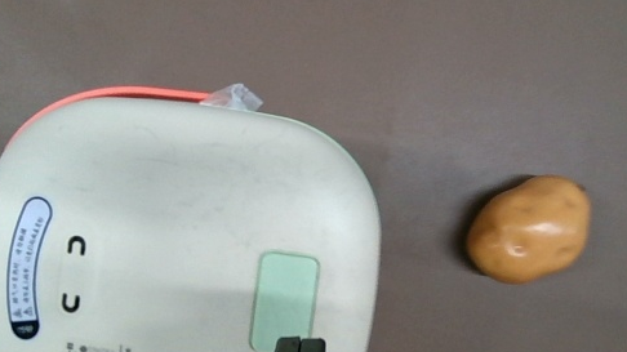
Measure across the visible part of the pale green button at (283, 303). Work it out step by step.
True span ≈ 2.5 cm
Edges: (256, 300), (313, 307)
Apparent span = √((313 − 256)² + (307 − 300)²) = 57 px
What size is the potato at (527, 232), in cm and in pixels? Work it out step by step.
True span ≈ 9.0 cm
Edges: (472, 261), (588, 202)
Apparent span = √((588 − 472)² + (261 − 202)²) = 130 px
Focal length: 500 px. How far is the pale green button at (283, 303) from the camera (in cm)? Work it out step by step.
Depth = focal length × true span ÷ apparent span = 500 × 2.5 ÷ 57 = 21.9 cm
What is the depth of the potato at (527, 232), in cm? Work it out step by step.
Depth = focal length × true span ÷ apparent span = 500 × 9.0 ÷ 130 = 34.6 cm
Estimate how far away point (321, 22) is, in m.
0.394
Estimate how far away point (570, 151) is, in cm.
38.8
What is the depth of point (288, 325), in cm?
21.3
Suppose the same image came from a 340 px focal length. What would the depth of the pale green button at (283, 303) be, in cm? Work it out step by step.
Depth = focal length × true span ÷ apparent span = 340 × 2.5 ÷ 57 = 14.9 cm
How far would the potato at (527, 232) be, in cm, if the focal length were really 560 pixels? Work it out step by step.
Depth = focal length × true span ÷ apparent span = 560 × 9.0 ÷ 130 = 38.8 cm
